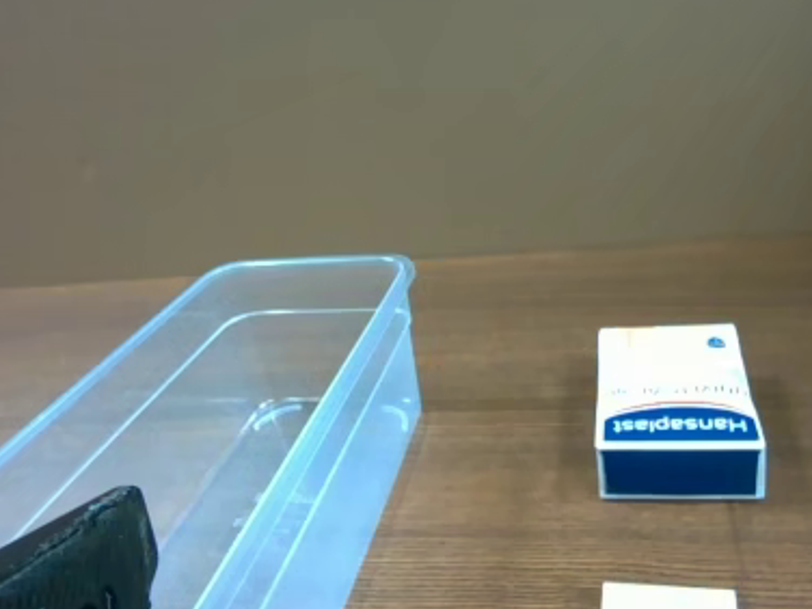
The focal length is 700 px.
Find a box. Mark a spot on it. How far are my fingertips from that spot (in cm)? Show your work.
Where the fingertips would meet: pixel (506, 524), depth ≈ 9.5 cm
Box: pixel (679, 430), depth ≈ 33.6 cm
Ahead = object depth - fingertip depth = 33.6 - 9.5 = 24.1 cm
Right of the fingertips ≈ 8.3 cm
Down from the fingertips ≈ 4.4 cm
Total distance = √(ahead² + right² + down²) = √(24.1² + 8.3² + 4.4²) = 25.9 cm
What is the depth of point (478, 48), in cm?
55.7
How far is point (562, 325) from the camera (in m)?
0.516
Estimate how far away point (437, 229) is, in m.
0.633
